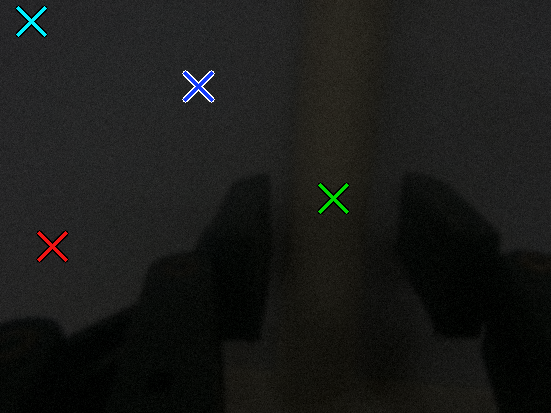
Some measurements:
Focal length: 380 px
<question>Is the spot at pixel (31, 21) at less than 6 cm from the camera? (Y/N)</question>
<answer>N.</answer>
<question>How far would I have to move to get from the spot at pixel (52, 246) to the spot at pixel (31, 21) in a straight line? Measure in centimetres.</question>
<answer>Roughly 7.2 cm.</answer>
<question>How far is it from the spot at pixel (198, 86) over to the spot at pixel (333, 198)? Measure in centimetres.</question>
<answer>Roughly 6.0 cm.</answer>
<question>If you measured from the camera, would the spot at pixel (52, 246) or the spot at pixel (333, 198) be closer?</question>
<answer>The spot at pixel (333, 198).</answer>
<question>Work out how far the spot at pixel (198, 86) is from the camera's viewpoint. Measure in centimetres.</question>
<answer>Roughly 11.8 cm.</answer>
